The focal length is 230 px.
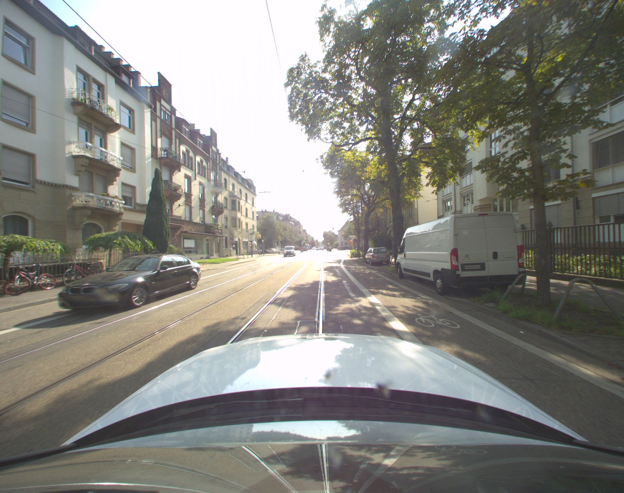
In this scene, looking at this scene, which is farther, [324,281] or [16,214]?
[16,214]

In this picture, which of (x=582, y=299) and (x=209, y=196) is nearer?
(x=582, y=299)

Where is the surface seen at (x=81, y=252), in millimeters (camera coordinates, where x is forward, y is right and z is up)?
(15892, -15953, -499)

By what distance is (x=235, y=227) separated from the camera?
143ft

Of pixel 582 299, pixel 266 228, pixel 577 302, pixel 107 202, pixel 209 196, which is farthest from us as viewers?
pixel 266 228

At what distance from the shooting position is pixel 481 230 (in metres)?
6.80

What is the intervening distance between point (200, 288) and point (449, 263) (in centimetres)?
899

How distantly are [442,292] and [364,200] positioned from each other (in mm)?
23574

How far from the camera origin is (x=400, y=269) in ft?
37.3

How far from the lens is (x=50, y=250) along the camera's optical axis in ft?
34.5

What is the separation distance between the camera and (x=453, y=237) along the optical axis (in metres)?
6.79

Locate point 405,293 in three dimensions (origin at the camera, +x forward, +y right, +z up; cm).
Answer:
(770, 294, -159)

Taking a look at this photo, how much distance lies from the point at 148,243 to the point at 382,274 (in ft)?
50.0

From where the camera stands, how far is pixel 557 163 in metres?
4.98

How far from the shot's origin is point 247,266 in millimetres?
21326

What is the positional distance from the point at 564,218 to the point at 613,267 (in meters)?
9.05

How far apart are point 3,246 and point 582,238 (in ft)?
92.1

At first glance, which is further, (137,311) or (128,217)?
(128,217)

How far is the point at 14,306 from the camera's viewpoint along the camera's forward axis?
658 cm

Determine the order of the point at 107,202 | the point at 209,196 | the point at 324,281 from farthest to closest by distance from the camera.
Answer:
the point at 209,196 → the point at 107,202 → the point at 324,281

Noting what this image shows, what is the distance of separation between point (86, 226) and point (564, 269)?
1099 inches

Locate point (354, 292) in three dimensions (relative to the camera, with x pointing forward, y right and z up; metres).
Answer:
(7.80, 1.27, -1.56)

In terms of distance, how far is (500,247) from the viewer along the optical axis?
674 cm
